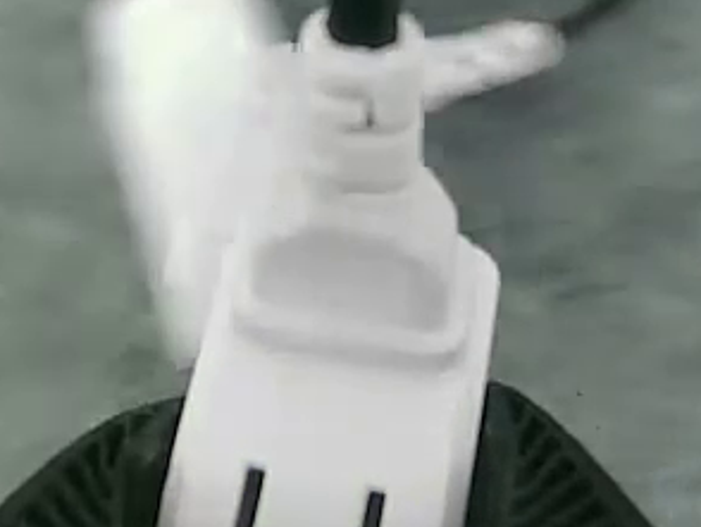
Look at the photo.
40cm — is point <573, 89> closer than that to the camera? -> Yes.
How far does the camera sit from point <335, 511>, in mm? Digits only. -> 107
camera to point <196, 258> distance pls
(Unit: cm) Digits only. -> 13.0
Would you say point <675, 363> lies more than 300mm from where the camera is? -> No.
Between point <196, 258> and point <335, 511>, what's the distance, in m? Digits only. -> 0.038
